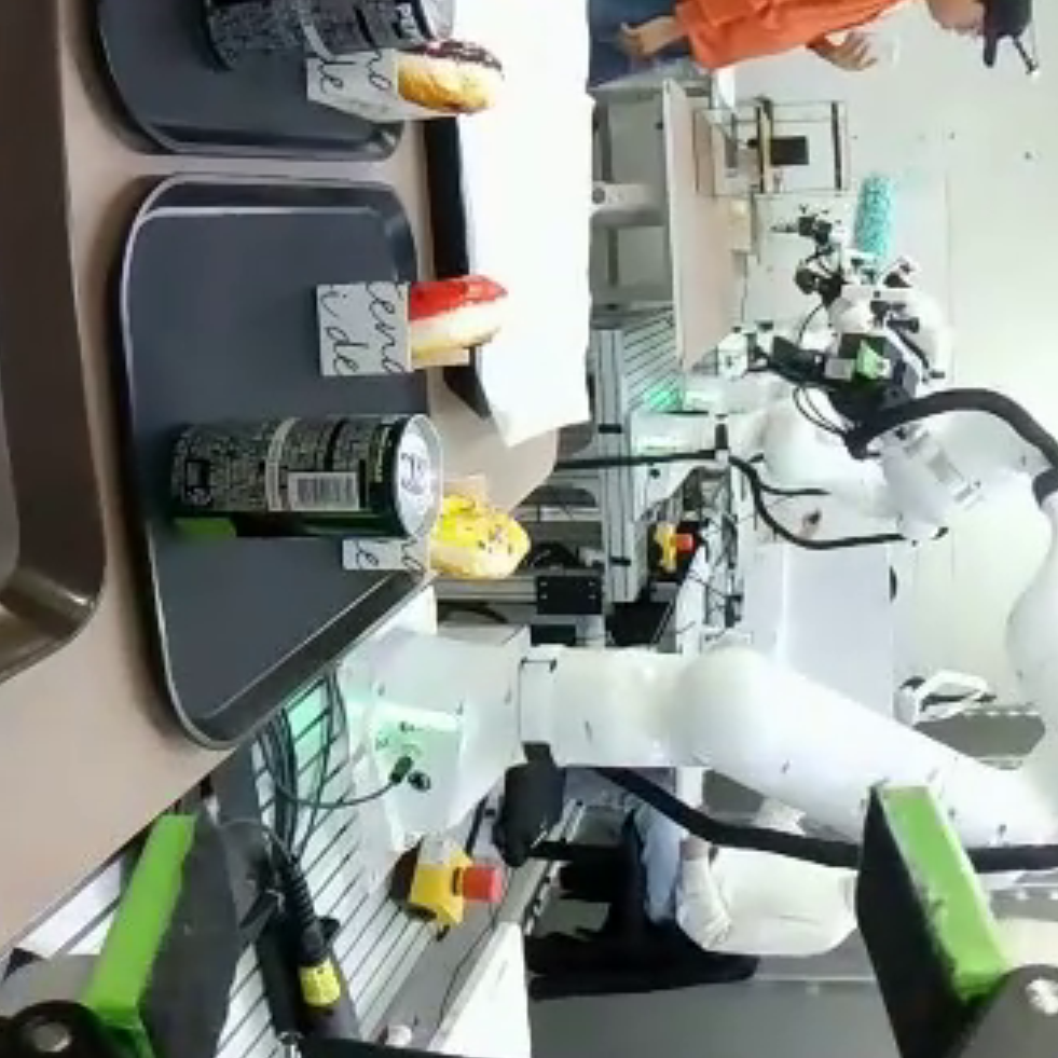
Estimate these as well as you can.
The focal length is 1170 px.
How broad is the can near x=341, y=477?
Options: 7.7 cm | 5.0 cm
5.0 cm
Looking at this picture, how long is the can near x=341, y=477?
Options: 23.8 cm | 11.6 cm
11.6 cm
